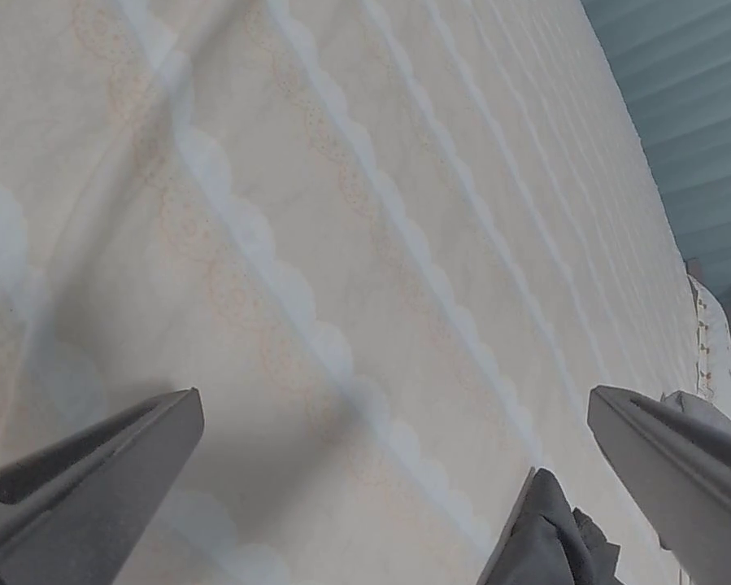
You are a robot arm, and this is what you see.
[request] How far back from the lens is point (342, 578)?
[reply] Close to 157 millimetres.
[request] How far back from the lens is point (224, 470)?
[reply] Close to 132 millimetres.
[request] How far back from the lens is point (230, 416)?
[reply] Close to 137 millimetres.
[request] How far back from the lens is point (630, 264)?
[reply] Close to 573 millimetres.
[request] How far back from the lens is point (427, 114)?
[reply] Close to 238 millimetres.
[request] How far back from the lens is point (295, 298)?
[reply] Close to 161 millimetres.
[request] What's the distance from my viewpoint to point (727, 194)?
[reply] It's about 1258 millimetres away.
